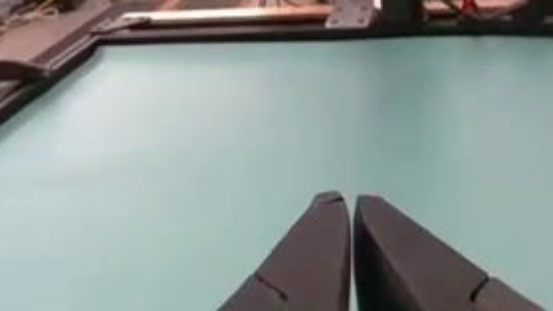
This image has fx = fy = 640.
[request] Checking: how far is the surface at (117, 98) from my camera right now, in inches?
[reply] approximately 25.0 inches
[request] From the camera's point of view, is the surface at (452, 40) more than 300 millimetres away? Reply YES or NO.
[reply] YES
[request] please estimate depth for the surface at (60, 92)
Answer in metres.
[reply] approximately 0.666 metres
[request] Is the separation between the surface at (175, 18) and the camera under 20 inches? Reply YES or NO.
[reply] NO
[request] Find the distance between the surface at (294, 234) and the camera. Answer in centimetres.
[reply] approximately 8.9 centimetres
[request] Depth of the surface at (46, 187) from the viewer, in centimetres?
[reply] approximately 49.5 centimetres
